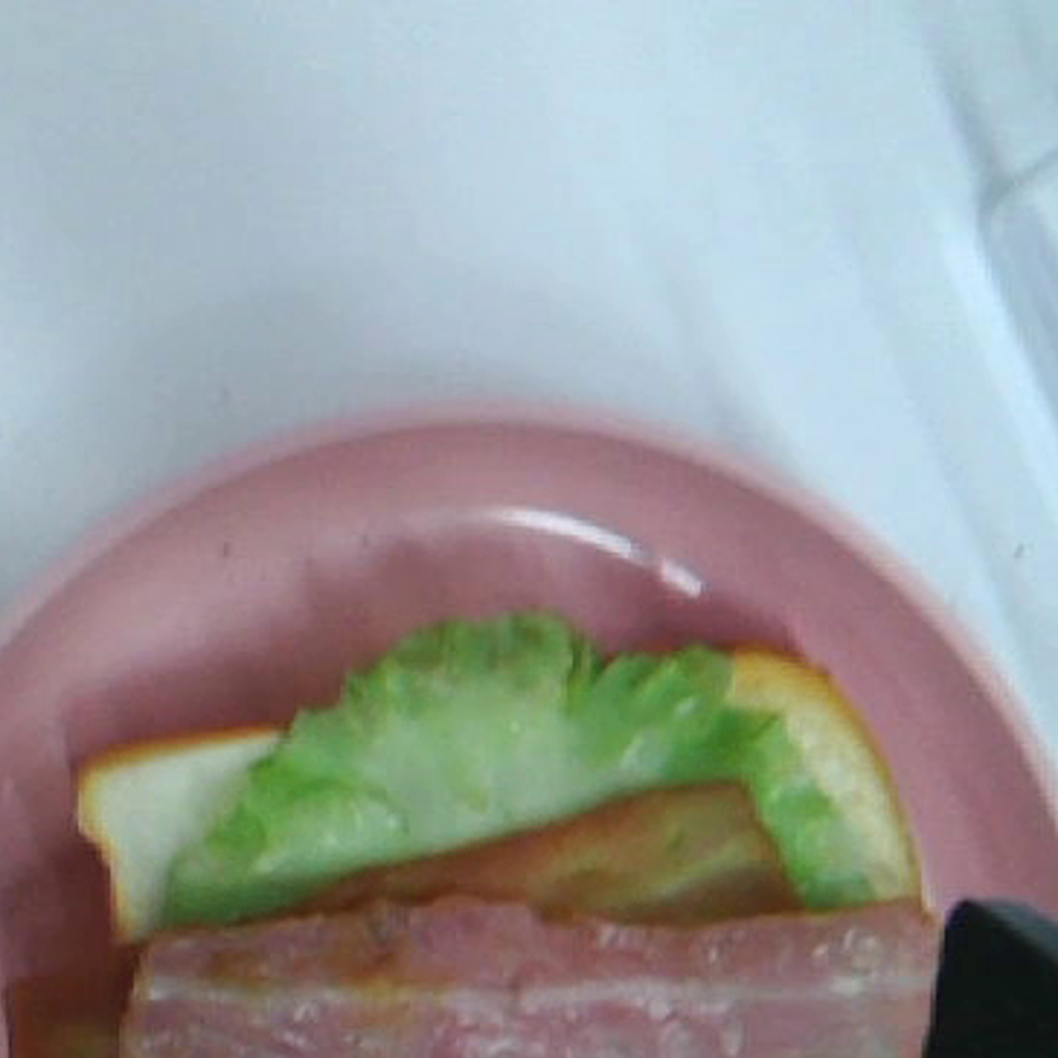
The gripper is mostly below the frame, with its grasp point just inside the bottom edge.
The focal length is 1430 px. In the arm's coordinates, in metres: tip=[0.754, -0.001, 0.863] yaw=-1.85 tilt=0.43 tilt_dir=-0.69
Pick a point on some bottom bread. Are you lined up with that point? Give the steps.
Bottom bread: pixel (143, 815)
Going straight down, the gripper lands at: (247, 857)
Error right in the image ≈ -0.015 m
Error up in the image ≈ 0.006 m
Image right, in the arm's axes = (cos(yaw), sin(yaw)) = (cos(-1.85), sin(-1.85)) = (-0.276, -0.961)
Image up, in the arm's axes = (-sin(yaw), cos(yaw)) = (0.961, -0.276)
Move = error right · image right + error up · image up = -0.015 · (-0.276, -0.961) + 0.006 · (0.961, -0.276) = (0.010, 0.013) m
Goal = tip + move = (0.754, -0.001) + (0.010, 0.013) = (0.764, 0.012) m
Distance to move = √(0.010² + 0.013²) = 0.016 m
Lined up (within 0.02 m)? 0.016 < 0.02, so yes
